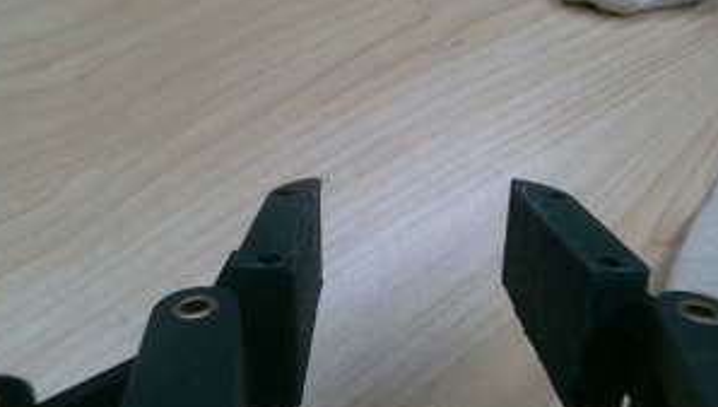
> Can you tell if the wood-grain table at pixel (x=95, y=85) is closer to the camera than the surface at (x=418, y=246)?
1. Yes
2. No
2
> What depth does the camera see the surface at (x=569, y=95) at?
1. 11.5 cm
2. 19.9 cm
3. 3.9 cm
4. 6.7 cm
2
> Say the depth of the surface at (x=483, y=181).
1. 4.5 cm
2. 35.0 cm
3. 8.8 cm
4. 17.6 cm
4
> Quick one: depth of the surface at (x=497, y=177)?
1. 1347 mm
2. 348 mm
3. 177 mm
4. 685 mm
3
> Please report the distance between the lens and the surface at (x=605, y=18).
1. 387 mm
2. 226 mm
2
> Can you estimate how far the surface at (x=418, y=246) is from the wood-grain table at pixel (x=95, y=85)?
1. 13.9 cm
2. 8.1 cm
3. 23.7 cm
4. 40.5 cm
1
